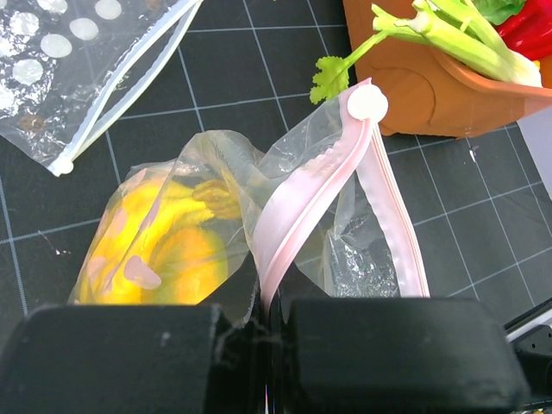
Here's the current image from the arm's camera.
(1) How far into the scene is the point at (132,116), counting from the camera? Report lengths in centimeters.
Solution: 38.1 centimeters
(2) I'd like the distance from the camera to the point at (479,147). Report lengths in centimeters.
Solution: 55.8 centimeters
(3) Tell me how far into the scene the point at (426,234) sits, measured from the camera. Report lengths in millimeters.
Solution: 477 millimeters
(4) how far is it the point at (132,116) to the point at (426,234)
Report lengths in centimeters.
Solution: 41.2 centimeters
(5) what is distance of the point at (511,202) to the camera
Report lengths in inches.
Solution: 21.7 inches
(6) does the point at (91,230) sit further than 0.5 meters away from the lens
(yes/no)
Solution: No
